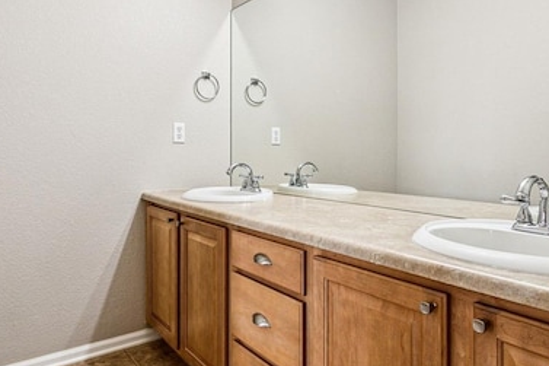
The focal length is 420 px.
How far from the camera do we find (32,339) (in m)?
2.07

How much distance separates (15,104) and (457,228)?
1919mm

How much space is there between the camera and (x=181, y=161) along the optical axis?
7.97 feet

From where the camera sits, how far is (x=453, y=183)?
4.83ft

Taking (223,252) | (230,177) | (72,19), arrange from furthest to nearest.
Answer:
(230,177) > (72,19) > (223,252)

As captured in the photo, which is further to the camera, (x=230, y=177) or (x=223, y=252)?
(x=230, y=177)

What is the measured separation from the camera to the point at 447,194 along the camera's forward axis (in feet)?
4.94

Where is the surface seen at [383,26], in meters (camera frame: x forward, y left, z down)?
(1.62, -0.44, -0.63)

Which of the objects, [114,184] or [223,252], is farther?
[114,184]

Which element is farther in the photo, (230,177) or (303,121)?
(230,177)

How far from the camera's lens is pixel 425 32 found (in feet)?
4.80

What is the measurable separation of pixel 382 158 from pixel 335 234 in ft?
2.18

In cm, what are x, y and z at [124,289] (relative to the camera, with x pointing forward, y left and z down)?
(231, 79, 55)

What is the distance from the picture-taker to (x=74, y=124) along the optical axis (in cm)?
208

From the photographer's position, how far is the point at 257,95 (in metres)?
2.41

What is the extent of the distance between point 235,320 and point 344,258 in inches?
24.2

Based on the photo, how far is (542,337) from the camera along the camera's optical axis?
0.72m

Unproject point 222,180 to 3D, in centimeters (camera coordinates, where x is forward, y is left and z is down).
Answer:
(260, 32, -3)

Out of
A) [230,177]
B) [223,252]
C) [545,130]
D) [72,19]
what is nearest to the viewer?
[545,130]

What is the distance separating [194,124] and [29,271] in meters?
1.09

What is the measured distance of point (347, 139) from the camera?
1.87 metres

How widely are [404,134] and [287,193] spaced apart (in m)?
0.77

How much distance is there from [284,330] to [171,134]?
143cm
